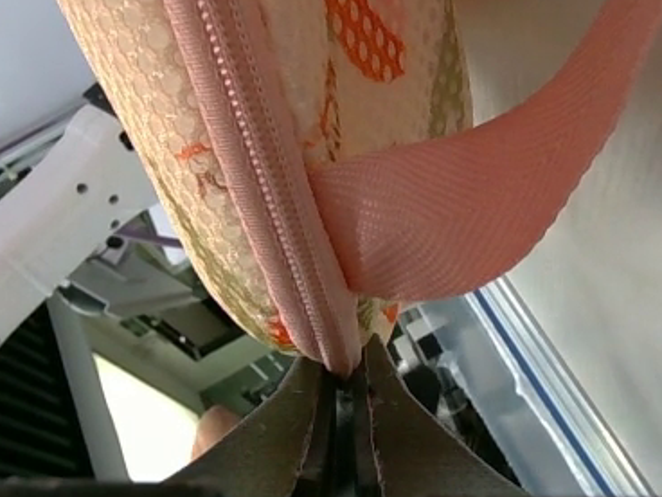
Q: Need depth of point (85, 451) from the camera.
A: around 4.212m
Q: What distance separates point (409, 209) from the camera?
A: around 0.091m
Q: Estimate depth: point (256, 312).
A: around 0.106m
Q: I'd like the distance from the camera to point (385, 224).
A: around 0.092m
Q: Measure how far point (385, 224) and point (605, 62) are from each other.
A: around 0.034m
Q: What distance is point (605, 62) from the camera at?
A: around 0.086m
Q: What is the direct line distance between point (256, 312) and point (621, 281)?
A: around 0.113m
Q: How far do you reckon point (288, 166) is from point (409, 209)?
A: around 0.016m
